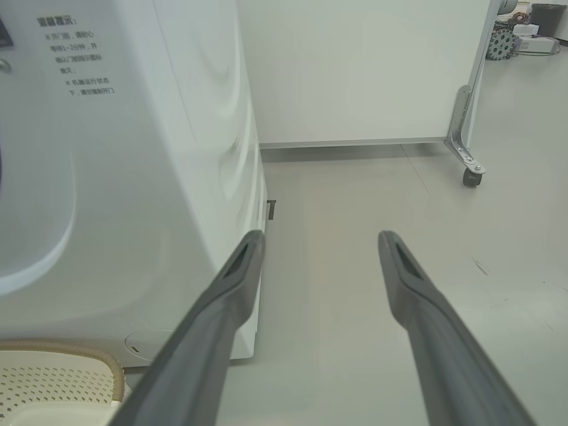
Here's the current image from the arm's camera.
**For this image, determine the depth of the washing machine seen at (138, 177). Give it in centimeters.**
about 23.3 cm

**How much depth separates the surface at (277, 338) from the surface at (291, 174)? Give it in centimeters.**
about 43.2 cm

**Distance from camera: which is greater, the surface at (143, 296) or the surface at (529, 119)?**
the surface at (529, 119)

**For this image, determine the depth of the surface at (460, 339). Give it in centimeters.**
about 6.3 cm

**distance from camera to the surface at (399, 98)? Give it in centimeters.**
about 79.6 cm

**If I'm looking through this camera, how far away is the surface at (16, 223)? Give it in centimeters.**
about 28.0 cm

